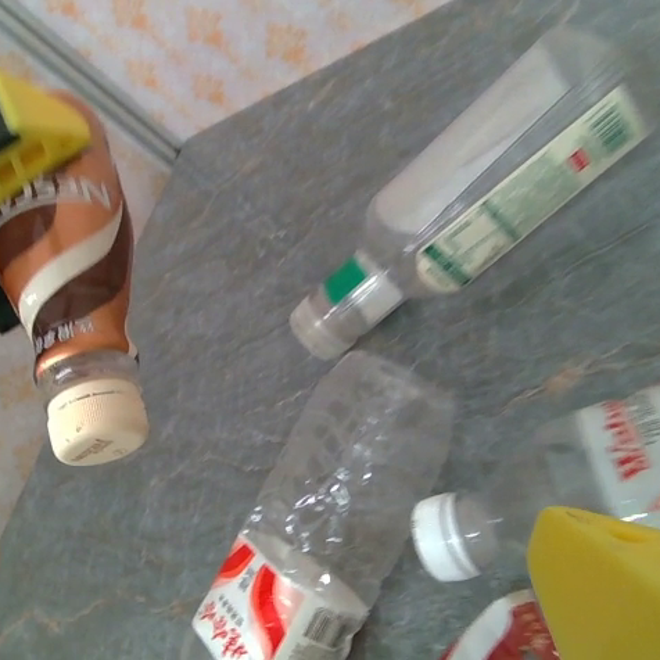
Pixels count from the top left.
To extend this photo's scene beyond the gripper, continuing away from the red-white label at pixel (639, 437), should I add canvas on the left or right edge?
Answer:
left
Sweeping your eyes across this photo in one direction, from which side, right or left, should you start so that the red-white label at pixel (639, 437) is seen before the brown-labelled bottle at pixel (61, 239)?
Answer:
right
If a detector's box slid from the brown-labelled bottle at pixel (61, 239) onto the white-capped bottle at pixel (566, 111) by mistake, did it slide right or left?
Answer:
right
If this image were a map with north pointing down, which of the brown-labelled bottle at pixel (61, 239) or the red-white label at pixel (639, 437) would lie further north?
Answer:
the red-white label
